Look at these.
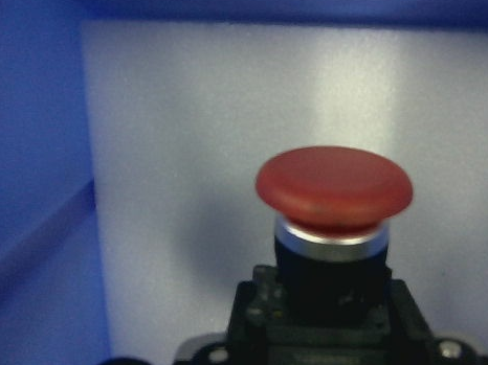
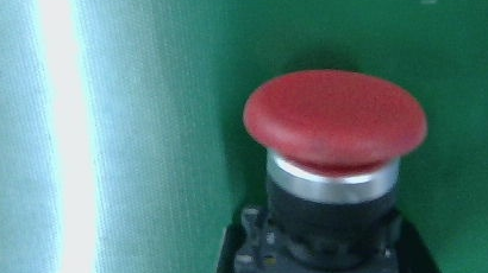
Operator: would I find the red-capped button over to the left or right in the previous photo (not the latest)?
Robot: right
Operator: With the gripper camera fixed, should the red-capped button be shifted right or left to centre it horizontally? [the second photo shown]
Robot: left
